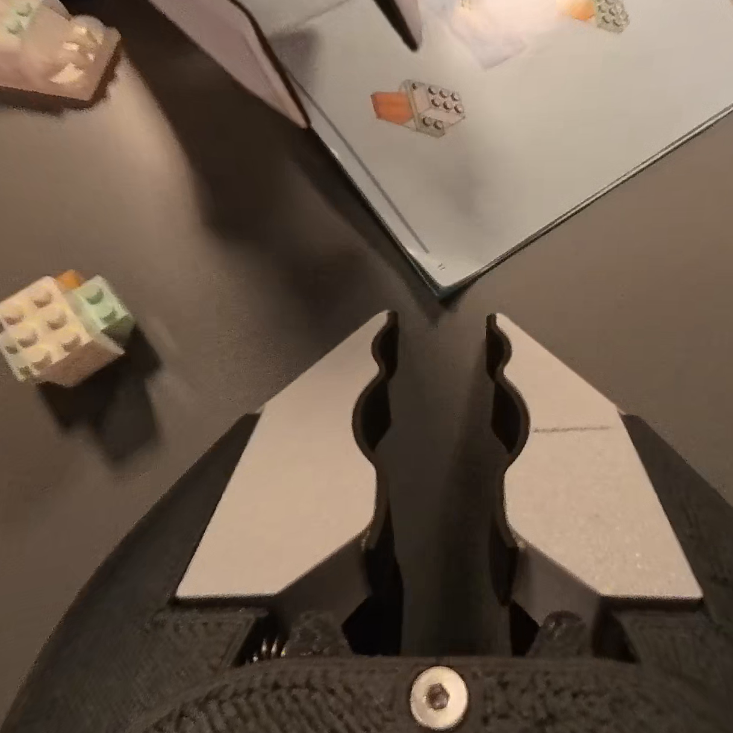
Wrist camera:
1. Tell me the distance from the viewpoint to the larger pale brick build seen at [9, 40].
185 millimetres
2. Tell me the distance from the viewpoint to the surface at [409, 604].
134 millimetres
3. Tell me the distance from the viewpoint to the surface at [651, 481].
73 millimetres
4. Tell me the distance from the viewpoint to the surface at [686, 503].
69 millimetres
5. Tell me the distance from the viewpoint to the surface at [715, 31].
174 millimetres
6. Tell me the distance from the viewpoint to the surface at [229, 584].
69 millimetres
